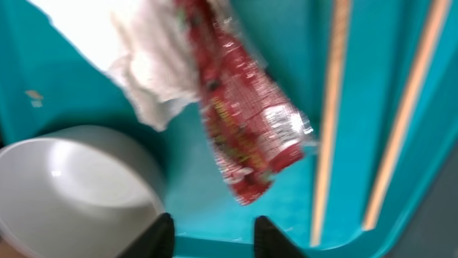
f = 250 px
Q: Where do I need to move, side to side and up and down, to be pointing at the chopstick at column 437, row 17? Report lengths in mm.
A: Right: 110 millimetres / up: 72 millimetres.
Q: By how much should the gripper move forward to bring its tips level with the chopstick at column 437, row 17? Report lengths in mm.
A: 64 millimetres.
